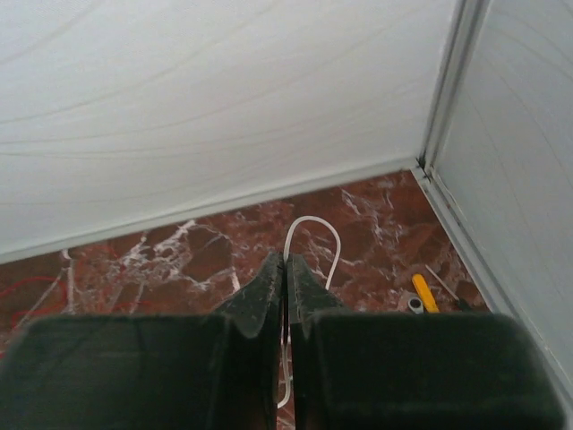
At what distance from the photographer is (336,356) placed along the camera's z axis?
0.104ft

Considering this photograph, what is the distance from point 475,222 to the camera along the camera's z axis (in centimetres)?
60.9

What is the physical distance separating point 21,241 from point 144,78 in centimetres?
45.4

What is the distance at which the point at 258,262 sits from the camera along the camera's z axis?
0.608 meters

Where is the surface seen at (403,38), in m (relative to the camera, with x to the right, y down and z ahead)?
(0.167, -0.262, 0.507)

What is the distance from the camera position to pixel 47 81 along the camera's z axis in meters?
0.451

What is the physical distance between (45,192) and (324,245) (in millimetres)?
490

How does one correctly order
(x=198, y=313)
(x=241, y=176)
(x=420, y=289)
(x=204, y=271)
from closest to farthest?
(x=420, y=289)
(x=198, y=313)
(x=204, y=271)
(x=241, y=176)

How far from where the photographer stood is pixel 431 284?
1.781ft

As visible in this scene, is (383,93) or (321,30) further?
(383,93)

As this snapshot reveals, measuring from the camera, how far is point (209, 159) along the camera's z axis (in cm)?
61.3

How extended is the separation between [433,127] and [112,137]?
55.2cm

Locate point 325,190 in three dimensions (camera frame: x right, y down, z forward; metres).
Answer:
(0.071, -0.053, 0.684)

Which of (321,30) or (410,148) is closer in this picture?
(321,30)

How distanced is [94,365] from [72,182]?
66.5 centimetres

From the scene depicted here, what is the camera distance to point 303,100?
1.820ft

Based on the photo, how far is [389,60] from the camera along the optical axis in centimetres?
53.1

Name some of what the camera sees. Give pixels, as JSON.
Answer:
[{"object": "white wire", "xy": [338, 245]}]
